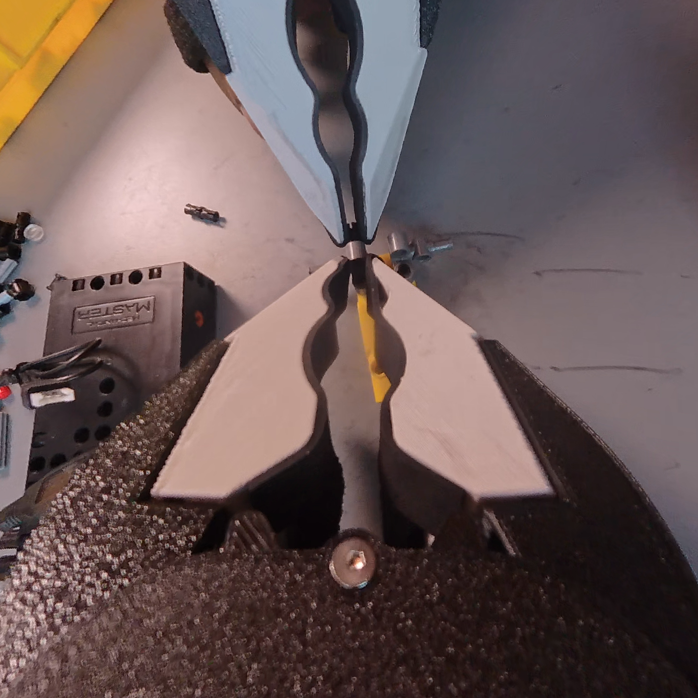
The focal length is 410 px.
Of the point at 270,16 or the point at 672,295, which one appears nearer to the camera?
the point at 270,16

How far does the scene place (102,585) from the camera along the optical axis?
0.192 ft

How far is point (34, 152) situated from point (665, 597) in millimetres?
296

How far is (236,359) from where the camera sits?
0.092 m

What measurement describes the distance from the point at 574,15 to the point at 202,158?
0.617 feet

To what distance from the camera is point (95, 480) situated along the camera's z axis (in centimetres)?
7.0

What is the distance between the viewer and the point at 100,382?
152 mm

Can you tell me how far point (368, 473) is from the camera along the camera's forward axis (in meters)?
0.153

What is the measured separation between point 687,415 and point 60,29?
0.339 meters

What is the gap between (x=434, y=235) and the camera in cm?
16.3

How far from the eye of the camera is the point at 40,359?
0.153 meters

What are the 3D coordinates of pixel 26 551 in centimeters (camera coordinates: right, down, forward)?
(-4.5, 2.8, 6.2)

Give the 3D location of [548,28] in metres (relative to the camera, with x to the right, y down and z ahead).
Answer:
(0.093, -0.149, 0.169)

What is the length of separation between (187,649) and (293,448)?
3.0 centimetres

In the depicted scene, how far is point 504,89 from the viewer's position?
168mm

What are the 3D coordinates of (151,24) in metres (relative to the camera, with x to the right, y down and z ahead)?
(-0.112, -0.185, 0.215)

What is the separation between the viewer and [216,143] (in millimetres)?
193

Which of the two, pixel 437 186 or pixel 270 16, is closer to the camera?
pixel 270 16

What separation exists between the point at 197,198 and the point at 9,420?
4.95 inches
